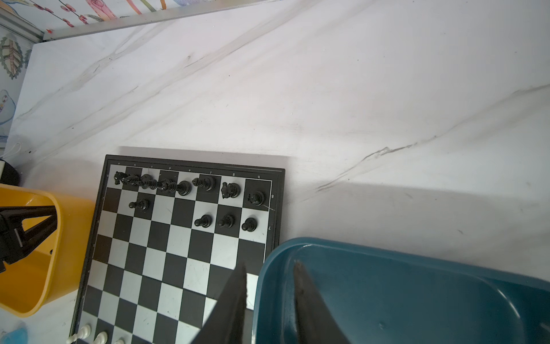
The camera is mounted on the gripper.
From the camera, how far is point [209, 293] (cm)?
Close to 24.2 cm.
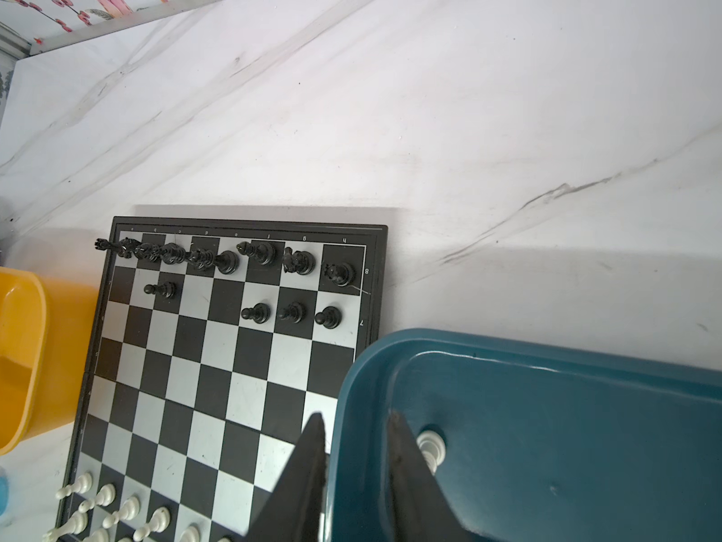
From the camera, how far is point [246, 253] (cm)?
Close to 22.8 cm.
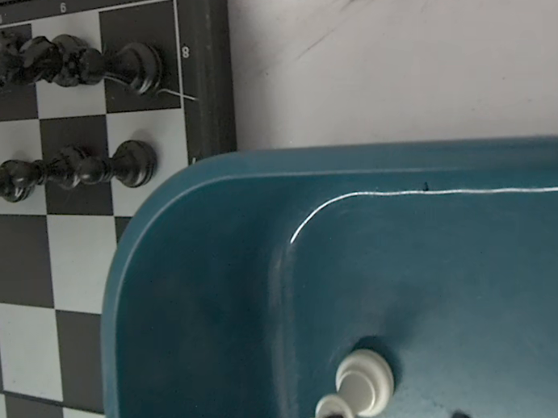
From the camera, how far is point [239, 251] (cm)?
Close to 18.7 cm.
